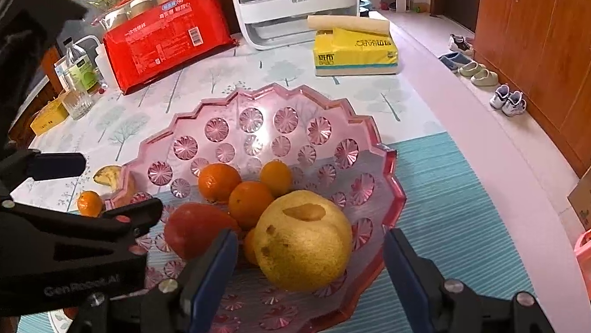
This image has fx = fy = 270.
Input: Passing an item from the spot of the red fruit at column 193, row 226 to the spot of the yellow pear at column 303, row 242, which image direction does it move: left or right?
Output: Right.
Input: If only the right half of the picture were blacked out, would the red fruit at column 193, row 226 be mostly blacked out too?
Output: No.
